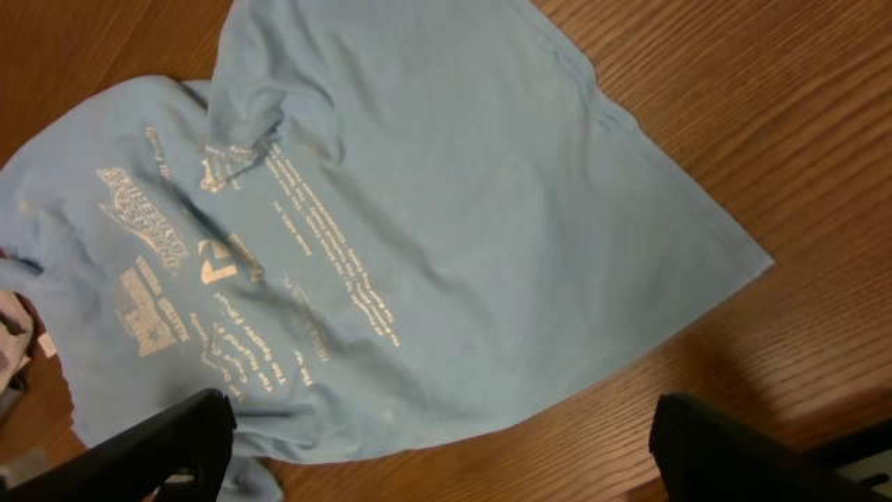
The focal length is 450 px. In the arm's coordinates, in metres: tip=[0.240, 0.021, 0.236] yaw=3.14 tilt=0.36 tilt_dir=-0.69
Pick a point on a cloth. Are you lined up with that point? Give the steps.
Cloth: pixel (372, 232)
Spot straight below the gripper: (540, 232)
Offset right in the image ~ -0.134 m
Offset up in the image ~ -0.007 m
Image right, in the arm's axes = (cos(yaw), sin(yaw)) = (cos(3.14), sin(3.14)) = (-1.000, 0.002)
Image up, in the arm's axes = (-sin(yaw), cos(yaw)) = (-0.002, -1.000)
Move = offset right * image right + offset up * image up = -0.134 * (-1.000, 0.002) + (-0.007) * (-0.002, -1.000) = (0.134, 0.007) m
New position = tip + move = (0.240, 0.021) + (0.134, 0.007) = (0.374, 0.028) m
Length of the move = sqrt(0.134**2 + 0.007**2) = 0.134 m
Lined up (within 0.02 m)? 0.134 >= 0.02, so no
